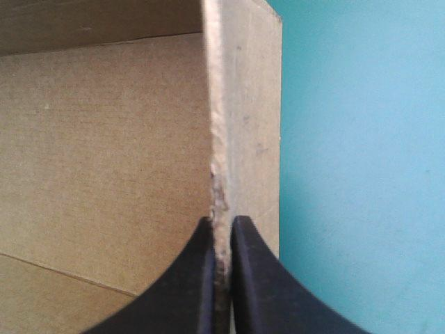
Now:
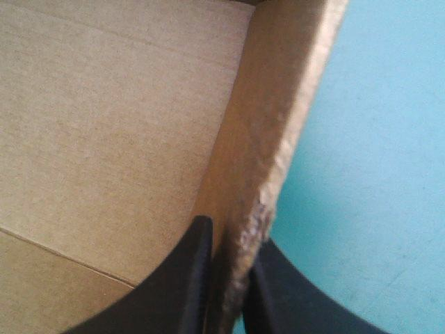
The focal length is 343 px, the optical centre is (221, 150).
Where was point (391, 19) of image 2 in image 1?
[324, 103]
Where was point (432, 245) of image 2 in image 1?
[346, 218]
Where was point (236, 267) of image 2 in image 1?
moved
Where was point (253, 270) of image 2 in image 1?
on the gripper
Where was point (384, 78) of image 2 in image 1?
[321, 131]
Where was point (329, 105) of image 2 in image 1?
[293, 144]
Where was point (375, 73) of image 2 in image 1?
[316, 128]
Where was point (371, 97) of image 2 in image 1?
[314, 140]
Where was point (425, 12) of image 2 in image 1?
[341, 100]
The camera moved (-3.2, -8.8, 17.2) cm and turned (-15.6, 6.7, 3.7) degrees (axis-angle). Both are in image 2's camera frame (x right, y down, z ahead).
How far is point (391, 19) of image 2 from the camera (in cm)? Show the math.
Match in image 1: (324, 103)
Lens distortion: small
Without the rotation = (324, 103) rotated by (15.6, -6.7, -3.7) degrees = (281, -1)
Shift in x = 281 - 391 = -110 px
Pixels from centre = 281 - 221 = 60 px
Depth = (focal length * move right - pixels from centre * move ahead) / shift = (343 * (-3.2) - 60 * 17.2) / (-110) = (-1097.6 - 1032) / (-110) = -2129.6 / (-110) = 19.4 cm
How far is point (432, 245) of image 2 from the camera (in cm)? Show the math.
Match in image 1: (346, 218)
Lens distortion: small
Without the rotation = (346, 218) rotated by (15.6, -6.7, -3.7) degrees = (302, 116)
Shift in x = 302 - 432 = -130 px
Pixels from centre = 302 - 221 = 81 px
Depth = (focal length * move right - pixels from centre * move ahead) / shift = (343 * (-3.2) - 81 * 17.2) / (-130) = (-1097.6 - 1393.2) / (-130) = -2490.8 / (-130) = 19.2 cm
